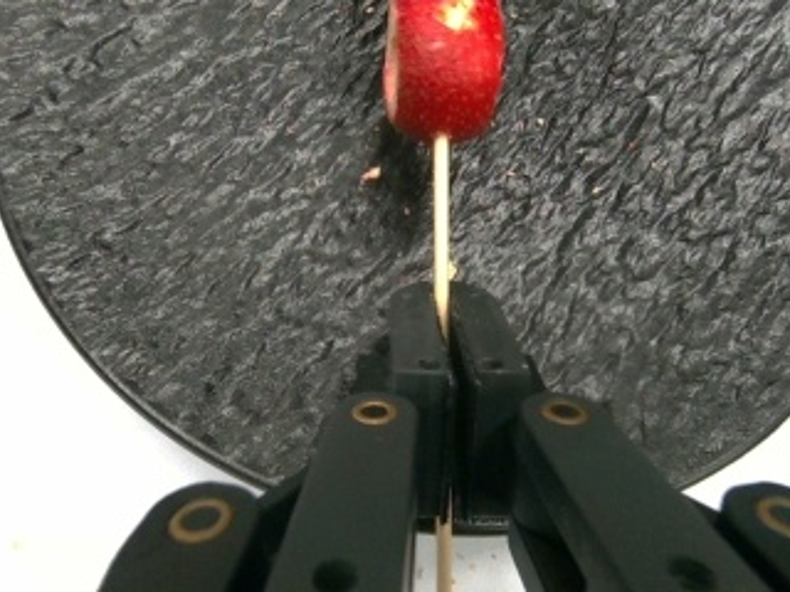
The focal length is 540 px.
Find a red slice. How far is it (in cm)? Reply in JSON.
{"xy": [443, 70], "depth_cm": 8.7}
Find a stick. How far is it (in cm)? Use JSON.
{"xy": [443, 154], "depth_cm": 9.4}
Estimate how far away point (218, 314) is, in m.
0.108
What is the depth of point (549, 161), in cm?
13.2
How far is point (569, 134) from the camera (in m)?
0.135
